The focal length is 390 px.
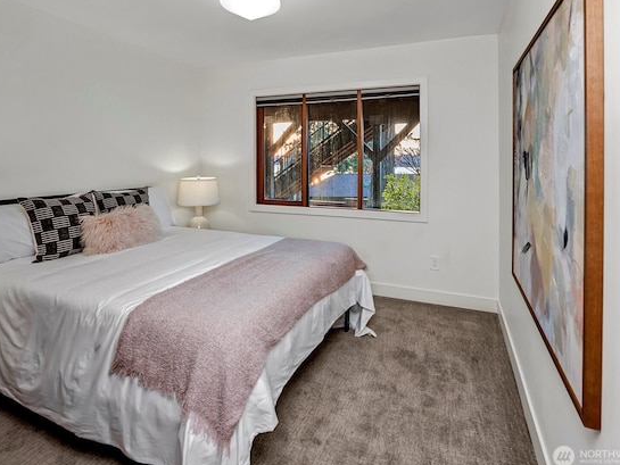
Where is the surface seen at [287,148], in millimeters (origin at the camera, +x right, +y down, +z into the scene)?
(-262, -954, 4429)

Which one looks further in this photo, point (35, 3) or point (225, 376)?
point (35, 3)

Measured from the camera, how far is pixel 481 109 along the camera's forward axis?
350 centimetres

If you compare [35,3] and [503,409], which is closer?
[503,409]

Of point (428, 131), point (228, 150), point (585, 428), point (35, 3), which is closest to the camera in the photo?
point (585, 428)

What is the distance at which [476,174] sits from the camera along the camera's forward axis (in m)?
3.57

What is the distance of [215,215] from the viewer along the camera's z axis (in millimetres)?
4731

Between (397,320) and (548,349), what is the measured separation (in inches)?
75.5

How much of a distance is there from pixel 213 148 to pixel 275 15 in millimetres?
2005

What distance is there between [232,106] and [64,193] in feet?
6.94

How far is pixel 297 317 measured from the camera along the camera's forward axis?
207 centimetres

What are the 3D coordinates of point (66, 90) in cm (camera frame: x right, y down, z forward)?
(-196, -114, 307)

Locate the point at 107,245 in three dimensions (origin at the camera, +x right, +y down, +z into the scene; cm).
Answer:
(-144, 9, 272)

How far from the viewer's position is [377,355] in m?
2.76

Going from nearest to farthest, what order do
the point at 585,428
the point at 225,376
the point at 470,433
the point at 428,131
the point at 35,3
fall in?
the point at 585,428 → the point at 225,376 → the point at 470,433 → the point at 35,3 → the point at 428,131

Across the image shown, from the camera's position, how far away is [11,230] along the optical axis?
2428 mm

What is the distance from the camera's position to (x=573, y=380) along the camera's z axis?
1200 mm

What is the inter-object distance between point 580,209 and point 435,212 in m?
2.66

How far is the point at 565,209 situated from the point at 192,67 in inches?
170

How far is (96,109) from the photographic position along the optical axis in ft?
10.9

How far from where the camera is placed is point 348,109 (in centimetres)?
407

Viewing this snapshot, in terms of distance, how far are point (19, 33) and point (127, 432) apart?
2.86 meters

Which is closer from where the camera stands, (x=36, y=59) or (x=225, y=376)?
(x=225, y=376)
